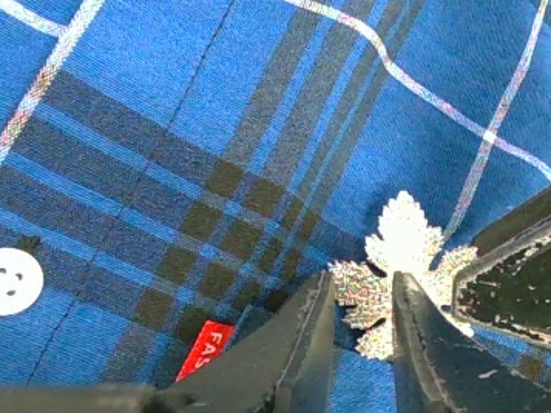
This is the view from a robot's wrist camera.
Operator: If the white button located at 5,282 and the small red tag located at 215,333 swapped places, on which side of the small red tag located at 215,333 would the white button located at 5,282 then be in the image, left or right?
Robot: right
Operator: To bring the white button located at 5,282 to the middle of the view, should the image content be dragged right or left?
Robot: right
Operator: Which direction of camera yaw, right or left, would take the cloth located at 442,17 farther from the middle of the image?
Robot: left
